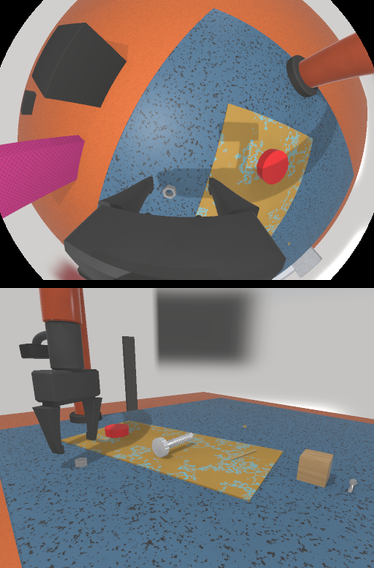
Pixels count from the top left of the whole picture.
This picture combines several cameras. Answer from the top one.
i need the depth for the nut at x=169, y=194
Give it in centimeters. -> 18.8 cm or so.
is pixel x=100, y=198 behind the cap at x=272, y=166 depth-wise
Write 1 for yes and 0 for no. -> 1
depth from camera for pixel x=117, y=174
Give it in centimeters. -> Roughly 19.2 cm.
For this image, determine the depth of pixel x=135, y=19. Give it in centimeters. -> The camera is 83.1 cm from pixel x=135, y=19.
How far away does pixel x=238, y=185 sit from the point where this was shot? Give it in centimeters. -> It's roughly 18.4 cm from the lens.
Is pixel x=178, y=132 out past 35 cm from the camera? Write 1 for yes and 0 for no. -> 0
